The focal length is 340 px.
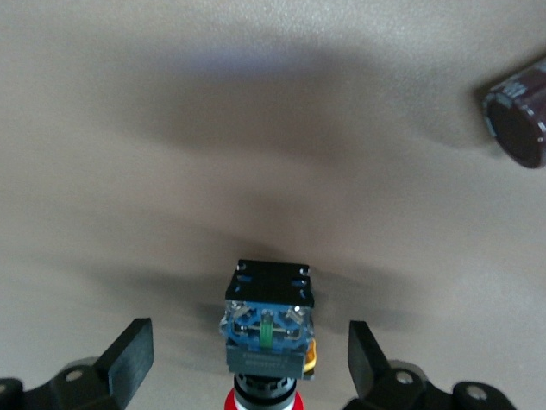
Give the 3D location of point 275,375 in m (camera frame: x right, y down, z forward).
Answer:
(0.001, 0.071, 0.137)

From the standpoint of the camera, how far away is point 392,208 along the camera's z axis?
5.34 inches

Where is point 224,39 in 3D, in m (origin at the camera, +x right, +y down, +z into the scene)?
(-0.017, -0.057, 0.115)

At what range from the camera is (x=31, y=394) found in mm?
104

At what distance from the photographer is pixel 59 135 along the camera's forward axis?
134 mm

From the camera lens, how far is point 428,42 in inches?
4.37

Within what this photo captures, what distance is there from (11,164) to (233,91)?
0.100 meters

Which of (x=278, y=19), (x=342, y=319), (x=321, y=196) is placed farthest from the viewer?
(x=342, y=319)

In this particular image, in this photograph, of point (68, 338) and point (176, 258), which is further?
point (68, 338)

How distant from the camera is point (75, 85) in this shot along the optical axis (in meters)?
0.125

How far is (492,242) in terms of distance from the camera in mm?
139

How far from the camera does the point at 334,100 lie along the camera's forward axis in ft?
0.396

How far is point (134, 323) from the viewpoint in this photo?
0.142 meters

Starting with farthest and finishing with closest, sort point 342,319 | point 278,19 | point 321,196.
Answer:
point 342,319 > point 321,196 > point 278,19

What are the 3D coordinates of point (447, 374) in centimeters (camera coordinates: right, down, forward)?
(9.0, 8.7, 16.9)

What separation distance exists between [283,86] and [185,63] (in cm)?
3.6

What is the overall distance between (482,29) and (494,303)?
11.6cm

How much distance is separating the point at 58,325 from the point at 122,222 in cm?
7.8

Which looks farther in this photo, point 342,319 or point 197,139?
point 342,319

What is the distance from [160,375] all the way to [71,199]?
10.8 centimetres

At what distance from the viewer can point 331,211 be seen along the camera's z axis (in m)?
0.138

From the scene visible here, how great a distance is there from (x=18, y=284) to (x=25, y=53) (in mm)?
111
